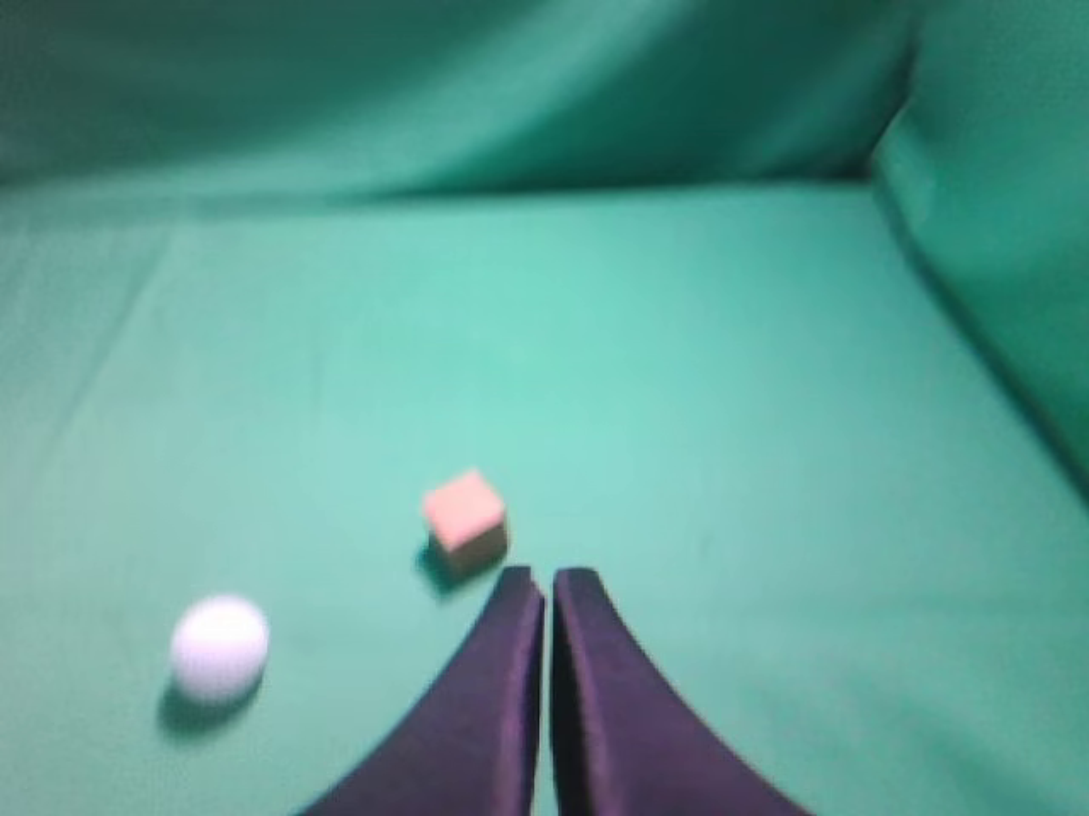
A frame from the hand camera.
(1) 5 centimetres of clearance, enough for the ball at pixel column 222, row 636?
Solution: Yes.
